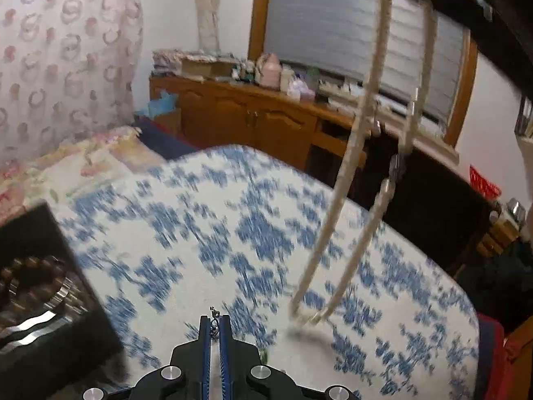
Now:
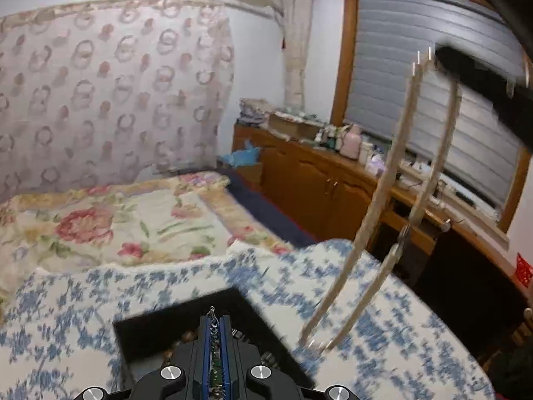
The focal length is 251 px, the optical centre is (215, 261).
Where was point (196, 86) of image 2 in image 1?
[104, 47]
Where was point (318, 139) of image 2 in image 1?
[235, 75]
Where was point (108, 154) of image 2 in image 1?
[25, 135]
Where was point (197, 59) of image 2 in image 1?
[102, 21]
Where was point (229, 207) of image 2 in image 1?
[141, 155]
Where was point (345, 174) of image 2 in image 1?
[265, 103]
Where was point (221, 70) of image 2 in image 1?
[128, 26]
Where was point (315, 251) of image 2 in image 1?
[192, 160]
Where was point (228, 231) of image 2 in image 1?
[135, 176]
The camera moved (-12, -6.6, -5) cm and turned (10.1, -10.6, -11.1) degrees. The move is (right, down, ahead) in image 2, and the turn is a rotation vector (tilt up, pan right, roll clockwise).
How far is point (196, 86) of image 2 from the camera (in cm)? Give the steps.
In image 1: (104, 47)
Lens distortion: too large to triangulate
Depth by eye ≈ 163.7 cm
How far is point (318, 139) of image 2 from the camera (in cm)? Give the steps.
In image 1: (235, 75)
Lens distortion: too large to triangulate
Depth by eye ≈ 154.3 cm
